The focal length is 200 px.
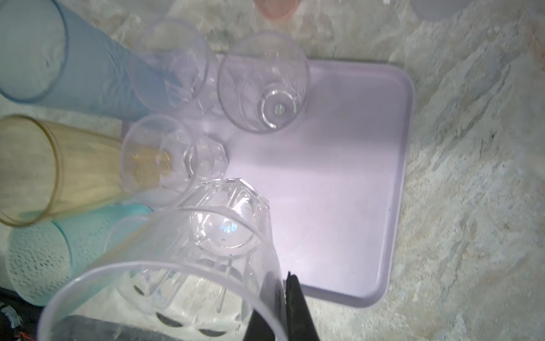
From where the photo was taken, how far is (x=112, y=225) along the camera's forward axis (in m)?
0.23

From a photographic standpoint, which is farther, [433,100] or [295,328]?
[433,100]

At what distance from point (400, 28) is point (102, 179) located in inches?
13.93

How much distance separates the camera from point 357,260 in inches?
9.75

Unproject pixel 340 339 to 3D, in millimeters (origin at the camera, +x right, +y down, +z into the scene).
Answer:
(86, 199, 256)

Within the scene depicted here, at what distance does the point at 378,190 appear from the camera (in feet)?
0.79

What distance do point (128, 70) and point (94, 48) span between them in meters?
0.03

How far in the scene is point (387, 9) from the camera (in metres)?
0.24

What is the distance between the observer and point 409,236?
238mm

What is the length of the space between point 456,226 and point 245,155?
26.3 centimetres

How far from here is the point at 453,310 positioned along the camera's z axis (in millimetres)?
230

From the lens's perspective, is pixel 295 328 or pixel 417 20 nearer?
pixel 295 328

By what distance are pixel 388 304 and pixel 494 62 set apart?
11.30 inches

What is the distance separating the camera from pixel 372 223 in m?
0.24

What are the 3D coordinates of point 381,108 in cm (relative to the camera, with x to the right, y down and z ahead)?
(13.0, -6.8, 23.7)

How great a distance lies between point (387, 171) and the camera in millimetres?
238

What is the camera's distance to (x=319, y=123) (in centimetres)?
25.3

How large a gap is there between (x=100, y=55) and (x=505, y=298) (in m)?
0.47

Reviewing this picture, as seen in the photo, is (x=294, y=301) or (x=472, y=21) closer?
(x=294, y=301)

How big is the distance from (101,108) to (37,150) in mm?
62

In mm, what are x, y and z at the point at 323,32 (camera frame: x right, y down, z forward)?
(64, -162, 254)
